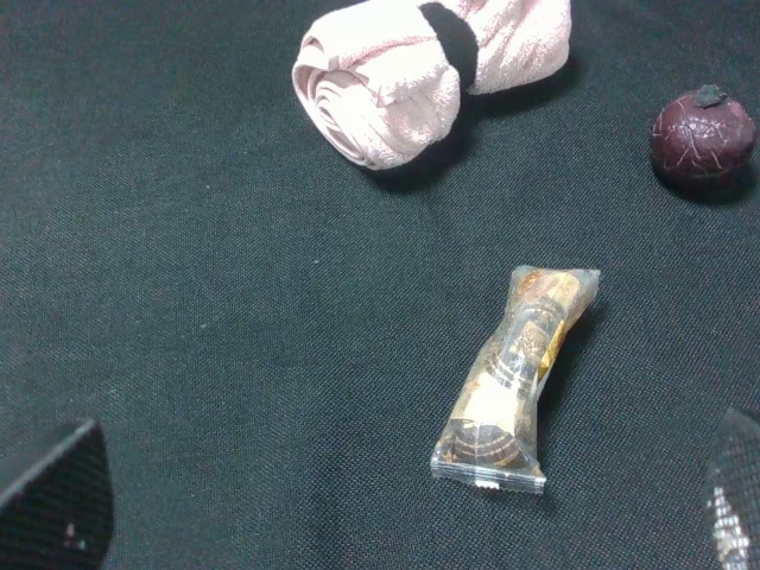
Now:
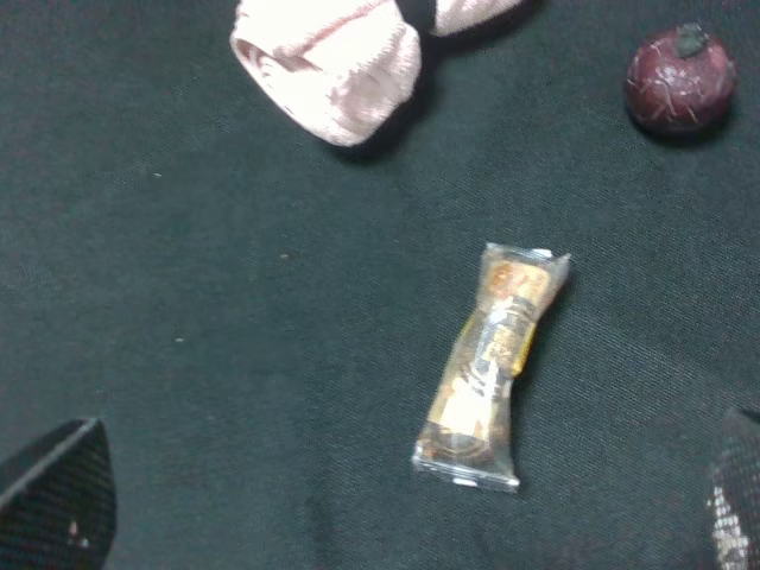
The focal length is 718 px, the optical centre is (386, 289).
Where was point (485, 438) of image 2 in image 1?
[510, 430]
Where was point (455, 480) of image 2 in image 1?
[475, 481]
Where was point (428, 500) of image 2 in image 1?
[444, 509]
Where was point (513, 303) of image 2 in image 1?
[542, 303]
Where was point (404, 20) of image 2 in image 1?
[447, 61]
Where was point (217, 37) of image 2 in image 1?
[277, 90]
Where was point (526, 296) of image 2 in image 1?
[555, 298]
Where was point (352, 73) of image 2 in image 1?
[397, 85]
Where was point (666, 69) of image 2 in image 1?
[689, 116]
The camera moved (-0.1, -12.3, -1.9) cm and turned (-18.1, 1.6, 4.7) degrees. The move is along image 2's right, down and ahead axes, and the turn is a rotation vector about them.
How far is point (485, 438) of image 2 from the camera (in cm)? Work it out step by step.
In image 1: (510, 430)
Lens distortion: small
With the camera's turn undone = (510, 430) rotated by (18.1, -1.6, -4.7) degrees = (490, 191)
Parallax in y = 191 − 438 = -247 px
Pixels from centre = 191 − 289 = -98 px
Depth = (focal length × move down − pixels from centre × move ahead) ÷ parallax = (718 × (-12.3) − (-98) × (-1.9)) ÷ (-247) = (-8831.4 − 186.2) ÷ (-247) = -9017.6 ÷ (-247) = 36.5 cm
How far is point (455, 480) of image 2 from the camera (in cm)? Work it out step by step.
In image 1: (475, 481)
Lens distortion: small
With the camera's turn undone = (475, 481) rotated by (18.1, -1.6, -4.7) degrees = (458, 243)
Parallax in y = 243 − 480 = -237 px
Pixels from centre = 243 − 289 = -46 px
Depth = (focal length × move down − pixels from centre × move ahead) ÷ parallax = (718 × (-12.3) − (-46) × (-1.9)) ÷ (-237) = (-8831.4 − 87.4) ÷ (-237) = -8918.8 ÷ (-237) = 37.6 cm
